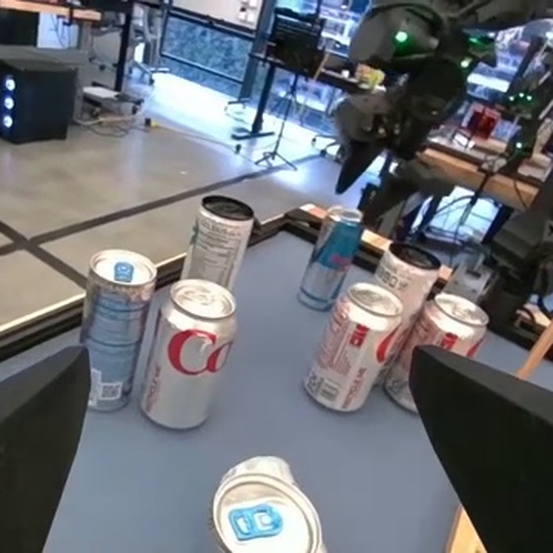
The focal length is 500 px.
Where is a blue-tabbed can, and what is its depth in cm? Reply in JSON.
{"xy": [123, 269], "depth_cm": 39.9}
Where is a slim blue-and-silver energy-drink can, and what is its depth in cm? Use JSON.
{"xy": [341, 231], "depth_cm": 63.2}
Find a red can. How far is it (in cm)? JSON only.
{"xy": [197, 321], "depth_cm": 38.8}
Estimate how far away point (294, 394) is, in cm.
52.5
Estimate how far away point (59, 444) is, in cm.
9.0
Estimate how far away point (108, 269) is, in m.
0.395
